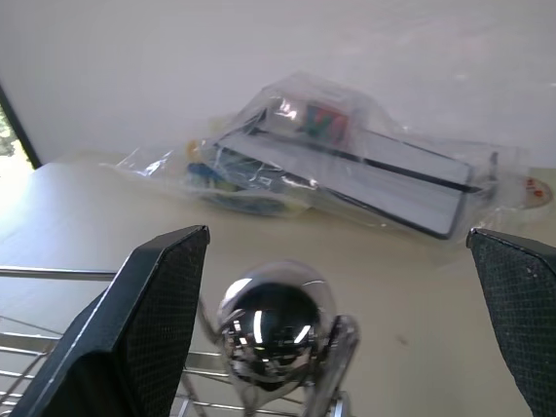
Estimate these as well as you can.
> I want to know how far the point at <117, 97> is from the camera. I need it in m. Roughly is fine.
0.86 meters.
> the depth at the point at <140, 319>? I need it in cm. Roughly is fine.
6 centimeters.
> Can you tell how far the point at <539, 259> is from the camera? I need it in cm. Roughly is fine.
7 centimeters.
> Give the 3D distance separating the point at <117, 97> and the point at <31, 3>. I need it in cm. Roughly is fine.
24 centimeters.
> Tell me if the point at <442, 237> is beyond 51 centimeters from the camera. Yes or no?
No.
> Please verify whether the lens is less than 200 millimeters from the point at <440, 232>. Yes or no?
No.
